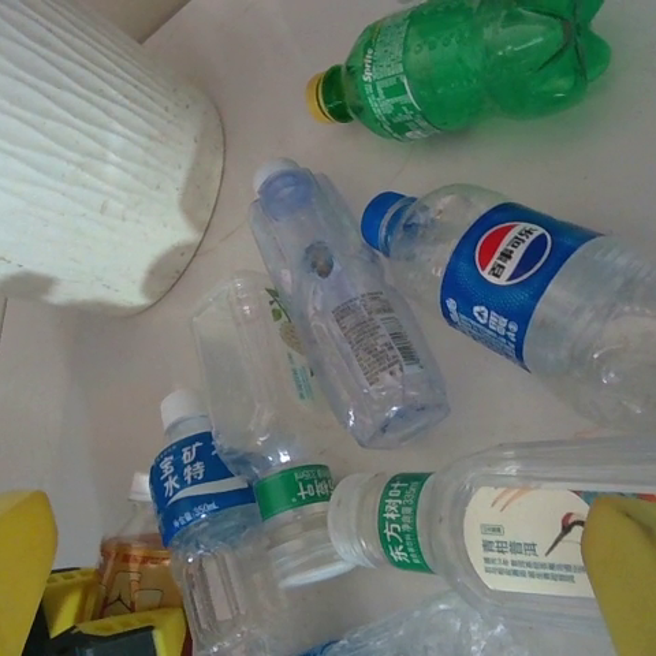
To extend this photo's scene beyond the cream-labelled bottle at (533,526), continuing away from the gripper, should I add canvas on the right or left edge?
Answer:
right
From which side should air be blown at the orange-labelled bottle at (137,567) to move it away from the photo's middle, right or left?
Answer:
right
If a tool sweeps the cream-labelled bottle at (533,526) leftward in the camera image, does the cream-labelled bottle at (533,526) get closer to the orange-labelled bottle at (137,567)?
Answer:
yes
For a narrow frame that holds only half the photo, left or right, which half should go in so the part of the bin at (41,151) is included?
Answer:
left
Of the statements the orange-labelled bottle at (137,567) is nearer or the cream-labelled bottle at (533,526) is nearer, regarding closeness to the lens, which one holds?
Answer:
the cream-labelled bottle is nearer
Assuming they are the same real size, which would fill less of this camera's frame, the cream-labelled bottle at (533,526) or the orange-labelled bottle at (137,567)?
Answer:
the orange-labelled bottle
